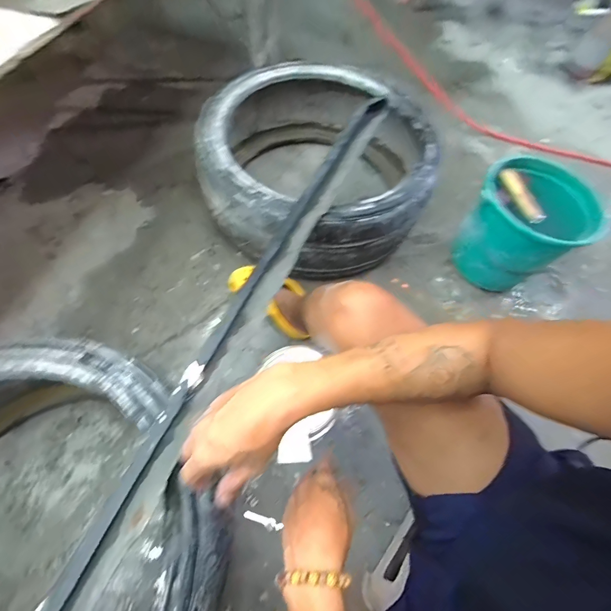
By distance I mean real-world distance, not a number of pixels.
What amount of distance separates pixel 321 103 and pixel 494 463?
1090mm

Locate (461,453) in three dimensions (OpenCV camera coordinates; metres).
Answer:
(0.184, 0.174, 0.399)

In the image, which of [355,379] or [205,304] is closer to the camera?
[355,379]

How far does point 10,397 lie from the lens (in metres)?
0.81

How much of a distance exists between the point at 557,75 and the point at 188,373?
69.70 inches

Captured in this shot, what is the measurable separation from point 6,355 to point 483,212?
99.4 centimetres

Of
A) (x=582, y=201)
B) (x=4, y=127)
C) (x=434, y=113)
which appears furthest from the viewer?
(x=434, y=113)

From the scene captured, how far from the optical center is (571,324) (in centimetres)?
27.9

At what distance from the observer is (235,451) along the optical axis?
294mm

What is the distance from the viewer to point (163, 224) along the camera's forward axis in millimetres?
1028

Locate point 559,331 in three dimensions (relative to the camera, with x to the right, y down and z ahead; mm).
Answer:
(210, 21, 281)

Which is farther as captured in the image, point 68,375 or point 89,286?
point 89,286

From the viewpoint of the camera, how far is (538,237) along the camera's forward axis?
0.75 metres

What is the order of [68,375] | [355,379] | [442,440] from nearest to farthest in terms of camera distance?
1. [355,379]
2. [442,440]
3. [68,375]

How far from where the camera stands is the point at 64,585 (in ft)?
1.39

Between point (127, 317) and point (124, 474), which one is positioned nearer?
point (124, 474)

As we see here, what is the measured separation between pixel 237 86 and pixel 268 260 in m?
0.55

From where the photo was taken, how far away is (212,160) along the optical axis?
78.9 cm

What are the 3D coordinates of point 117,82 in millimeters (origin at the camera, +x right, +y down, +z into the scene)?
(-682, -809, 1233)

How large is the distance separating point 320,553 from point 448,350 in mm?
233

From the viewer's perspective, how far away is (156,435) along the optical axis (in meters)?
0.50

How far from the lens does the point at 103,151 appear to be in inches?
45.12

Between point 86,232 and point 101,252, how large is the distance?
73 mm
